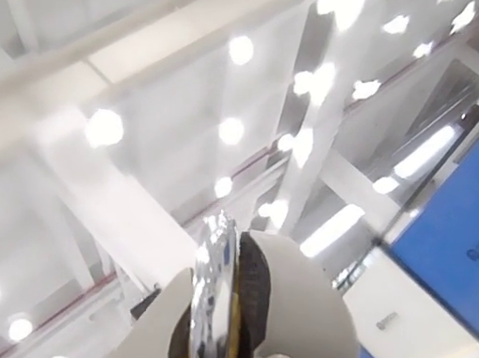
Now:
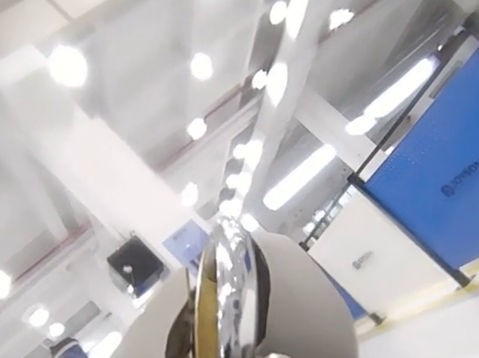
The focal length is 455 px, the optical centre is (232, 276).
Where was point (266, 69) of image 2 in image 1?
[293, 133]
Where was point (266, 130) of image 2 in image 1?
[292, 190]
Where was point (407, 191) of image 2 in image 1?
[432, 254]
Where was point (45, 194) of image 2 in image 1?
[75, 244]
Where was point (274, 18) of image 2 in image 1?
[298, 88]
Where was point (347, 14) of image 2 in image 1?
[374, 84]
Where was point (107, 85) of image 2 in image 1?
[141, 146]
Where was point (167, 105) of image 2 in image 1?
[196, 165]
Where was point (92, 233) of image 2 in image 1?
[118, 284]
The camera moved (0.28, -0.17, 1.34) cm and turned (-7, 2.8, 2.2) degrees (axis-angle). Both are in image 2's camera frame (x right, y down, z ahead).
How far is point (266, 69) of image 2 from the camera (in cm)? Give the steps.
In image 1: (293, 133)
Lens distortion: small
With the camera's turn undone = (293, 133) rotated by (7, -2.8, -2.2) degrees = (266, 68)
Parallax in y = 68 − 69 = -1 px, too small to triangulate
Depth ≈ 665.3 cm
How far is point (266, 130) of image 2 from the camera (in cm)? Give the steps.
In image 1: (292, 190)
Lens distortion: small
With the camera's turn undone = (292, 190) rotated by (7, -2.8, -2.2) degrees = (267, 129)
Parallax in x = 267 − 266 = 1 px, too small to triangulate
Depth ≈ 663.6 cm
